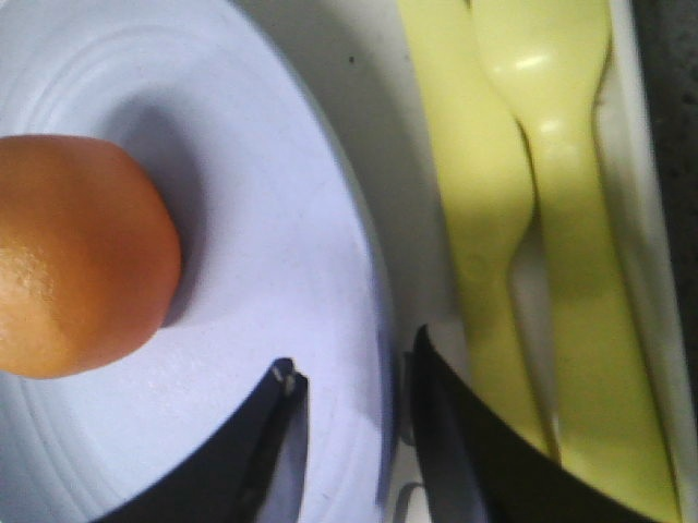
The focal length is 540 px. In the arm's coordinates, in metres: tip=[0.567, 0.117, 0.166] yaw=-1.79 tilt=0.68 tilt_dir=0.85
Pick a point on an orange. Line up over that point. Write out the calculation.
Orange: at (91, 256)
Spot straight below the gripper: (374, 389)
Error right in the image ≈ -0.065 m
Error up in the image ≈ 0.031 m
Image right, in the arm's axes = (cos(yaw), sin(yaw)) = (cos(-1.79), sin(-1.79)) = (-0.217, -0.976)
Image up, in the arm's axes = (-sin(yaw), cos(yaw)) = (0.976, -0.217)
Move = error right × image right + error up × image up = -0.065 × (-0.217, -0.976) + 0.031 × (0.976, -0.217) = (0.044, 0.057) m
Target = tip + move = (0.567, 0.117) + (0.044, 0.057) = (0.611, 0.174) m
Distance to move = √(0.044² + 0.057²) = 0.072 m
Already lined up (within 0.02 m)? 0.072 ≥ 0.02, so no
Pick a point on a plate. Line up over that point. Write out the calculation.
Plate: at (176, 81)
Spot straight below the gripper: (374, 389)
Error right in the image ≈ -0.075 m
Error up in the image ≈ 0.082 m
Image right, in the arm's axes = (cos(yaw), sin(yaw)) = (cos(-1.79), sin(-1.79)) = (-0.217, -0.976)
Image up, in the arm's axes = (-sin(yaw), cos(yaw)) = (0.976, -0.217)
Move = error right × image right + error up × image up = -0.075 × (-0.217, -0.976) + 0.082 × (0.976, -0.217) = (0.096, 0.055) m
Target = tip + move = (0.567, 0.117) + (0.096, 0.055) = (0.663, 0.172) m
Distance to move = √(0.096² + 0.055²) = 0.111 m
Already lined up (within 0.02 m)? 0.111 ≥ 0.02, so no
